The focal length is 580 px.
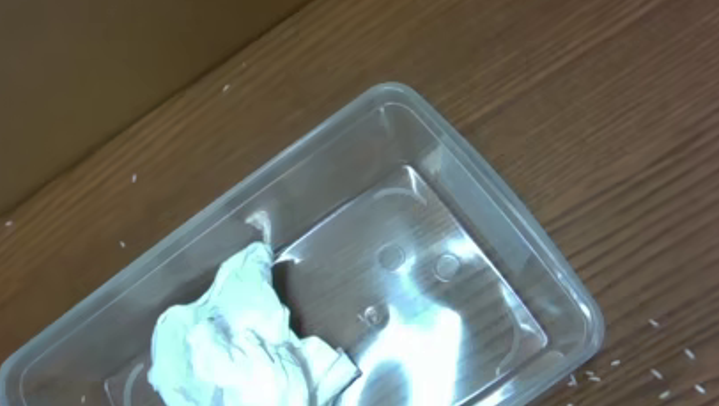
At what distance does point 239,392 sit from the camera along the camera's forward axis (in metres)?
0.364

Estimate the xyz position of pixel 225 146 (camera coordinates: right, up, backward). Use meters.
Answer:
(-0.110, 0.046, -0.467)

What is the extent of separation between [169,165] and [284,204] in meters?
0.143

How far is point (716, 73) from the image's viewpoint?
410 mm

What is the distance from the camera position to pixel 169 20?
42.2 cm

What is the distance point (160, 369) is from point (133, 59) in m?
0.235

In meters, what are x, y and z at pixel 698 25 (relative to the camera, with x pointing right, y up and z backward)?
(0.227, 0.119, -0.423)

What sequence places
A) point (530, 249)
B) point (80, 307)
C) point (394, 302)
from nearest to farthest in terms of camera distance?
point (530, 249), point (80, 307), point (394, 302)

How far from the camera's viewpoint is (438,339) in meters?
0.387

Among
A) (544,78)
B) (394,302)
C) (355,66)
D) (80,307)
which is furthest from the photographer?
(355,66)

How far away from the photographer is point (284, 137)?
0.458 m

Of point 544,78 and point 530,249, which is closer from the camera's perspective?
point 530,249

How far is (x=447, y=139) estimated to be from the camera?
1.083 feet

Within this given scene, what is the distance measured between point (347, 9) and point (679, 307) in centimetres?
32.4

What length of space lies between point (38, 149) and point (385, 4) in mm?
307

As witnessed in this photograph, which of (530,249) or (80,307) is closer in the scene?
(530,249)

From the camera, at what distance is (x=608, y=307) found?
1.231 ft

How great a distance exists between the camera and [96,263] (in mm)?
456

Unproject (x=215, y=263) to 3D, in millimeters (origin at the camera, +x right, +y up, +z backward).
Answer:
(-101, -42, -391)

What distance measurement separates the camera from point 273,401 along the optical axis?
1.181 ft

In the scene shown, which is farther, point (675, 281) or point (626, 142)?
point (626, 142)

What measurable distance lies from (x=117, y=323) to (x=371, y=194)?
20.1 centimetres

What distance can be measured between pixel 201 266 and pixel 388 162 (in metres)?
0.151
